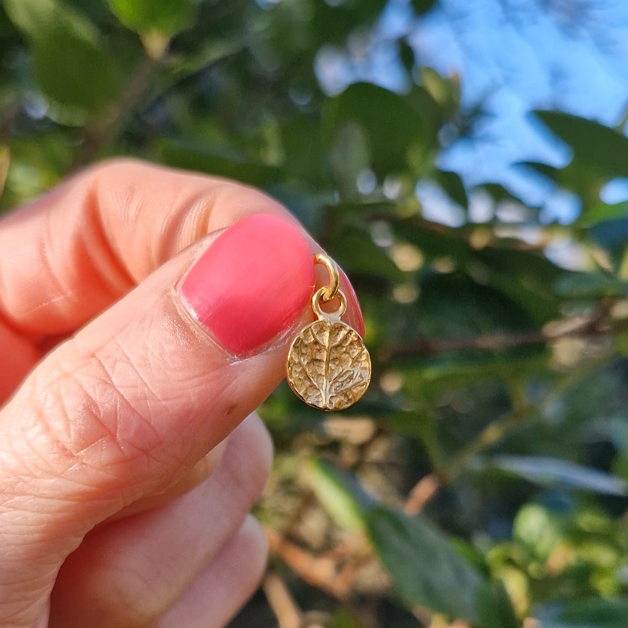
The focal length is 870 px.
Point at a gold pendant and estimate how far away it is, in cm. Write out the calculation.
Location: (329, 353)
Endpoints: (326, 256), (329, 409)
Size in the image = √((329 − 326)² + (409 − 256)²) = 153 px
Physical size ≈ 1.6 cm
Distance = focal length × physical size / size in the image = 870 × 1.6 / 153 = 9.1 cm
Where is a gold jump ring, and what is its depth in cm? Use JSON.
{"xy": [332, 276], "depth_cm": 9.0}
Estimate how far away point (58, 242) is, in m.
0.123
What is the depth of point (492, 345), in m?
0.129
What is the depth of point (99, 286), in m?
0.127
